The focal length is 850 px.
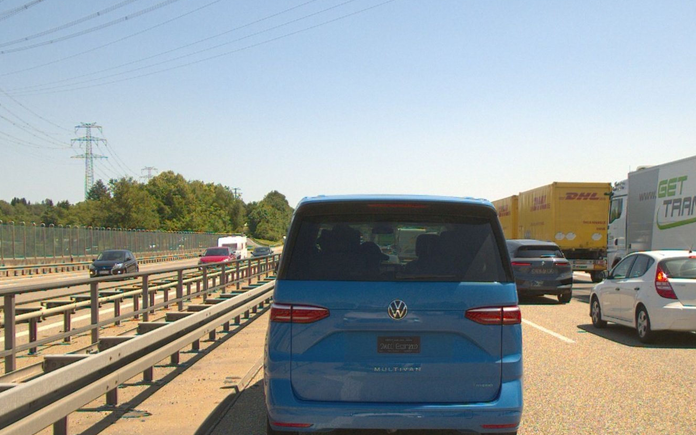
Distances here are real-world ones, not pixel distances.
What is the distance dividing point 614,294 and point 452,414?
10862mm

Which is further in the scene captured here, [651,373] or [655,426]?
[651,373]

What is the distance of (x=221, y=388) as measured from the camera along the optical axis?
8.62m

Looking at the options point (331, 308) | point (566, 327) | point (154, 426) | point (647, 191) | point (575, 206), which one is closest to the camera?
point (331, 308)

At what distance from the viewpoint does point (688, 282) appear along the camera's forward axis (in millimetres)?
13064

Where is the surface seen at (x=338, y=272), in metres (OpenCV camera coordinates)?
(-0.06, 0.35, 5.68)

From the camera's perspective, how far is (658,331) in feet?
44.2

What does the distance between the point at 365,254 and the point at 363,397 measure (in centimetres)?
91

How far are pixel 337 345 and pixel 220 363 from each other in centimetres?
511

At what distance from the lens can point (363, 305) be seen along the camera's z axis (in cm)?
558

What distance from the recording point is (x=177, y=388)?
28.1 feet

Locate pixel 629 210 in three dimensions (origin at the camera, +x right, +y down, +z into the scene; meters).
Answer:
(8.33, -0.22, 24.93)

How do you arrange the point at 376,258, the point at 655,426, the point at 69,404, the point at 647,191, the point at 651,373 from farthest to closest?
the point at 647,191, the point at 651,373, the point at 655,426, the point at 376,258, the point at 69,404

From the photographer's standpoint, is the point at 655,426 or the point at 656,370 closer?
the point at 655,426

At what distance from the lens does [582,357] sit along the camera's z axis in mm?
11805

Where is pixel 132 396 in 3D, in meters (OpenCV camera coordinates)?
(-2.03, 1.62, 8.07)

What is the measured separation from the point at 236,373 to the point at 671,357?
249 inches

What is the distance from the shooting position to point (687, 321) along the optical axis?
13.0m

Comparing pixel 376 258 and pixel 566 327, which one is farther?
pixel 566 327

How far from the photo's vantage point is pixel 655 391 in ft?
29.5

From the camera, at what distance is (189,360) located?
417 inches

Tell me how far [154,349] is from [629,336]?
9794mm

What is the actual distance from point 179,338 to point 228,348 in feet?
10.6
